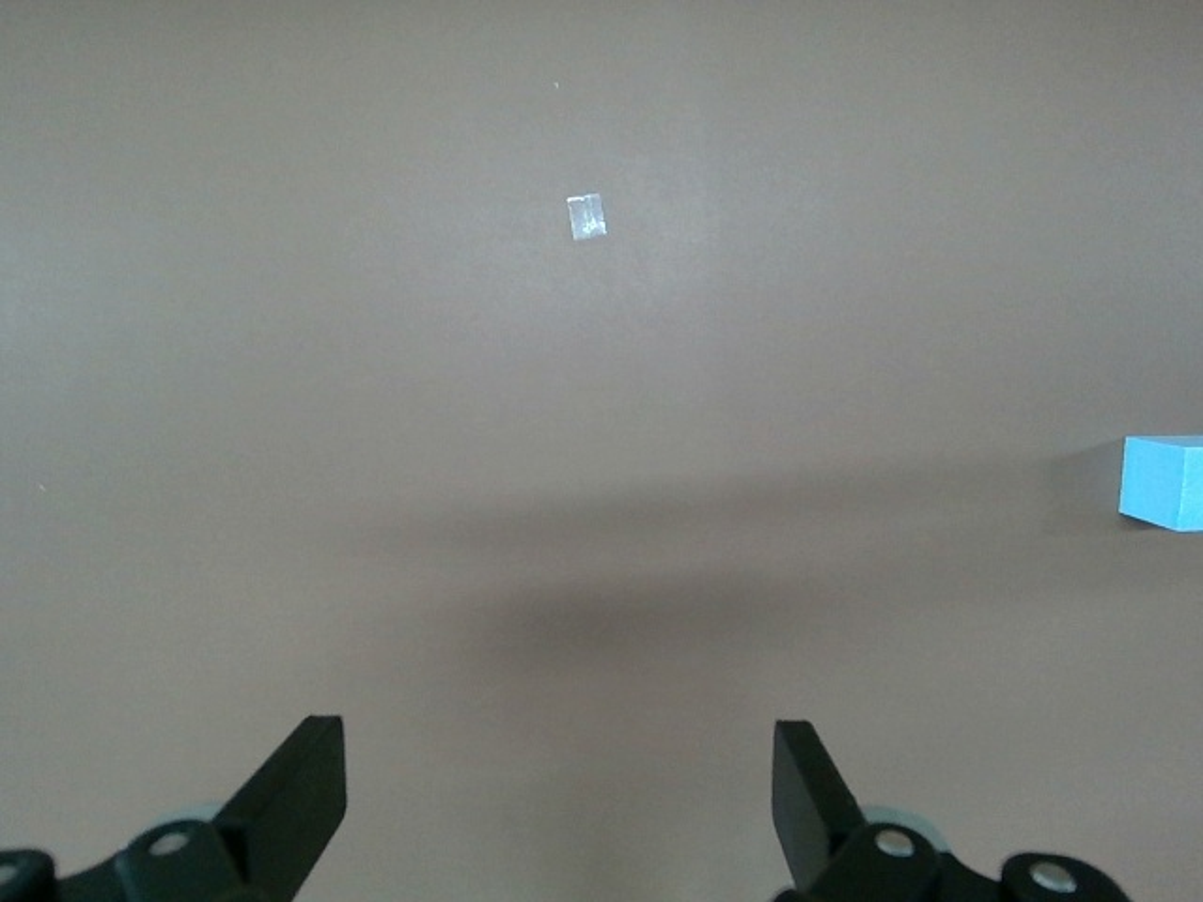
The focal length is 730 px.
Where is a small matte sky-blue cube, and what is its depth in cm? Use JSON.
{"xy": [1162, 465], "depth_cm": 51.6}
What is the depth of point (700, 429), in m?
0.553
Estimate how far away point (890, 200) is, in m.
0.522
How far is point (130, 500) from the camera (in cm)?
57.4
